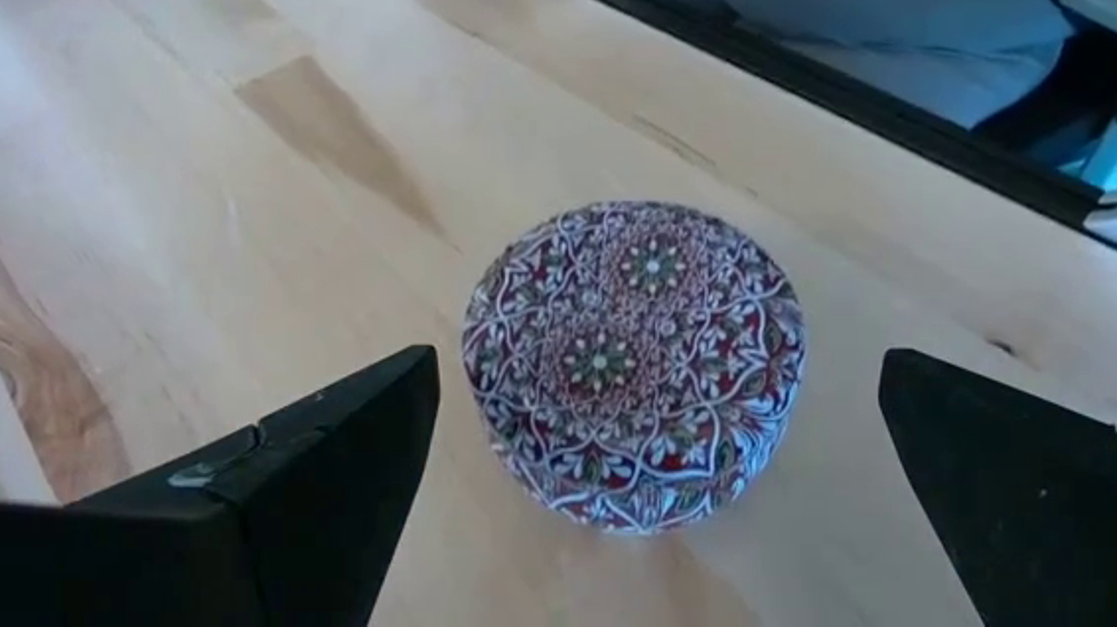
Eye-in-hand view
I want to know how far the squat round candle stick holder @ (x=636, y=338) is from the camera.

I'd estimate 13.4 cm.

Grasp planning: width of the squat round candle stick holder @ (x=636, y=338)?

Roughly 6.9 cm.

